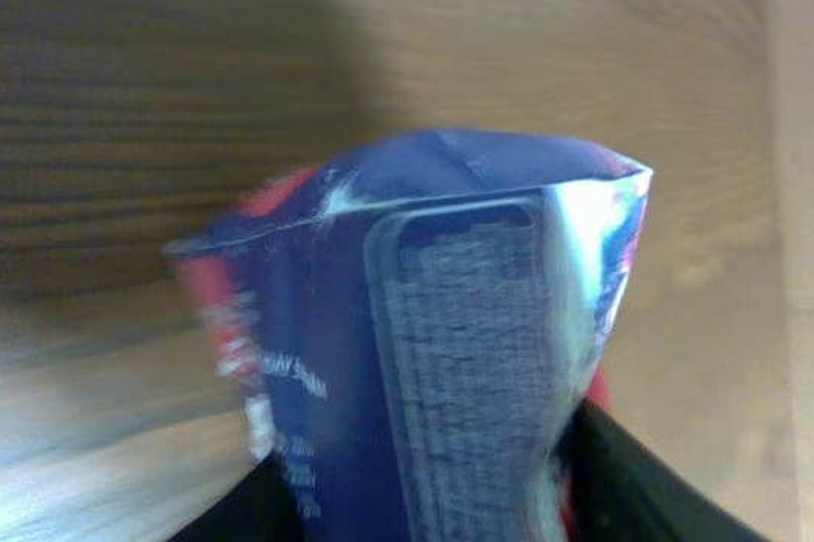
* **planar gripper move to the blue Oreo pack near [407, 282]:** left 0.00m, then up 0.04m
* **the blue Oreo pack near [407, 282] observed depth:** 0.07m
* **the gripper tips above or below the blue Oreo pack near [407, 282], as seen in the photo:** below
